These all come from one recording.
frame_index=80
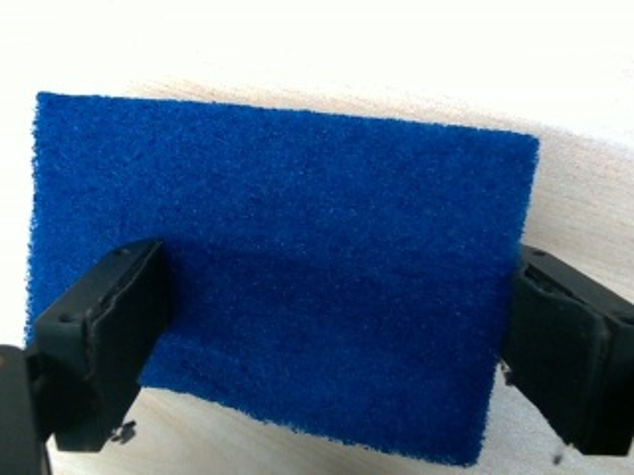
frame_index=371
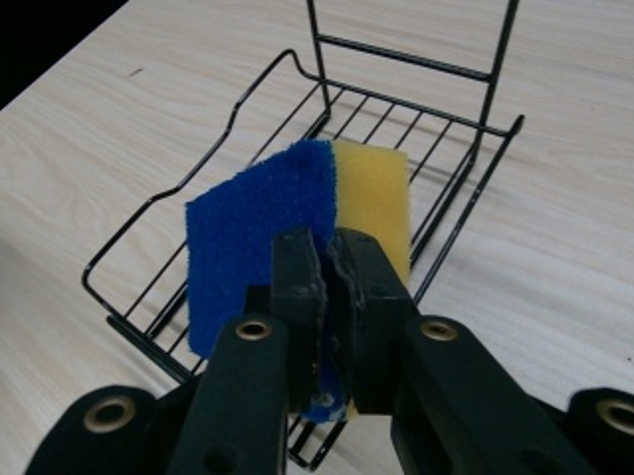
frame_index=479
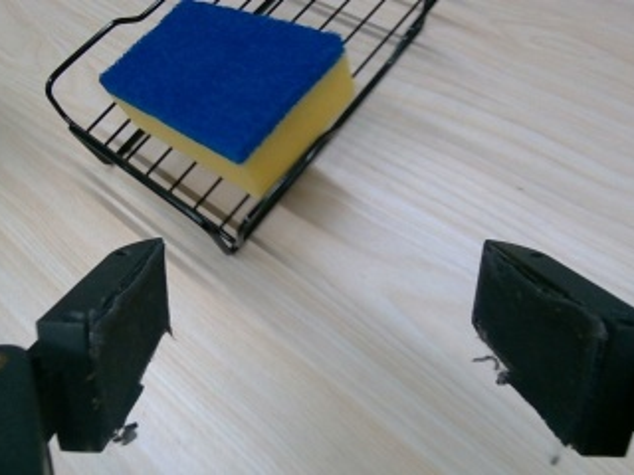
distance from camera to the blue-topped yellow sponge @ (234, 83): 19.3 centimeters.
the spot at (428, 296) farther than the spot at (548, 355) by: 14.2 centimeters.
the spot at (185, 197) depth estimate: 25.1 centimeters.
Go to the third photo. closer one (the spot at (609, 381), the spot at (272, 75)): The spot at (609, 381).
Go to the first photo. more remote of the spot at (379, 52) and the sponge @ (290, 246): The spot at (379, 52).
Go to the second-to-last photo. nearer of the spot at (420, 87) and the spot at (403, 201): The spot at (403, 201).
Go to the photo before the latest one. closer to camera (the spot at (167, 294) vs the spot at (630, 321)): The spot at (630, 321).
